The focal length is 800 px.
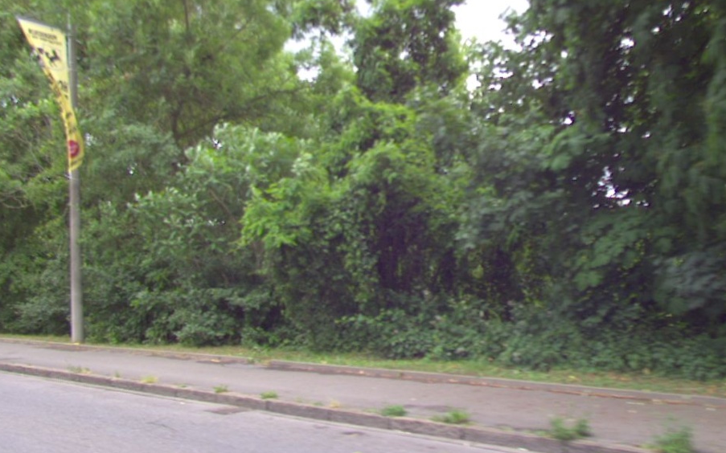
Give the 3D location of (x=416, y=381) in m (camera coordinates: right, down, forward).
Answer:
(0.74, 2.10, 10.98)

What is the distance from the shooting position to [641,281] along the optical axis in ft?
48.9

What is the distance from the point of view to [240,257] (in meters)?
19.2

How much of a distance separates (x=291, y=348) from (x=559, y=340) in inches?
241

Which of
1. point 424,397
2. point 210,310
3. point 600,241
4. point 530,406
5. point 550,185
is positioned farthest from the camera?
point 210,310

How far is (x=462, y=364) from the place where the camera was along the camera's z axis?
463 inches

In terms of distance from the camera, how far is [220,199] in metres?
18.9

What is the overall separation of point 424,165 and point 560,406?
5.61m

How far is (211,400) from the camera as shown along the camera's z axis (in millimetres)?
11003

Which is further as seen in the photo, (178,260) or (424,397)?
(178,260)

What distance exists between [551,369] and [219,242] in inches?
378

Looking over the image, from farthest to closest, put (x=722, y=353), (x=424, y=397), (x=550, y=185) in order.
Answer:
(x=550, y=185) > (x=722, y=353) > (x=424, y=397)

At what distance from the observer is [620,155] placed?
1262cm

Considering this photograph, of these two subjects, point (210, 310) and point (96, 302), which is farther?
point (96, 302)

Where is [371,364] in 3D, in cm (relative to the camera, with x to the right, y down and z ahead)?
(14, 212, 1256)

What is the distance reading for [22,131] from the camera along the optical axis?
23278 mm

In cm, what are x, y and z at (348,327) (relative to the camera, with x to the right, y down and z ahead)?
(-27, 192, 1563)

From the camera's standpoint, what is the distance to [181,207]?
675 inches

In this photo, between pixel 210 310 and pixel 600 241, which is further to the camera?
pixel 210 310

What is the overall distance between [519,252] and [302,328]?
4.74 meters

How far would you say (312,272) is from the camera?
14916mm

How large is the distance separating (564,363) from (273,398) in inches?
171

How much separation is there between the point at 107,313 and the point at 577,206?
1556 cm
